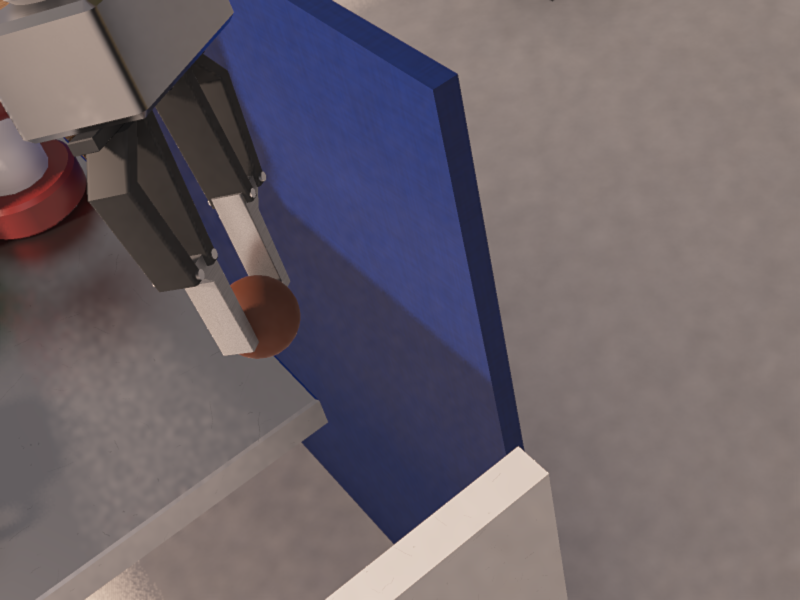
How far is the ball at (268, 313) located from the point at (95, 103) in centimeters?
The point at (95, 103) lies at a distance from the ball at (268, 313) of about 13.3 cm.
Checking: how far is the point at (649, 320) from my camera right now in centimeters?
The camera is separated from the point at (649, 320) by 182.4 cm.
Find the depth of the ball at (268, 313). [centimeters]
From the viewpoint of this photo, the ball at (268, 313) is 47.1 cm away.
From where this photo was taken, how far away is the point at (395, 18) in centimeters?
The estimated depth of the point at (395, 18) from the camera is 263.6 cm.
Estimate the distance that separates the point at (649, 320) and the point at (517, 536). [centimeters]
The estimated distance from the point at (517, 536) to the point at (649, 320) is 141.3 cm.
Need to know if the point at (517, 536) is further from the camera than the point at (749, 444).
no
How far from the camera would you say the point at (95, 103) is in centimeters?
The distance from the camera to the point at (95, 103) is 37.6 cm.
Check which of the point at (394, 104) and the point at (282, 356) is farther from the camera.
Of the point at (394, 104) and the point at (282, 356), the one sitting further away is the point at (282, 356).
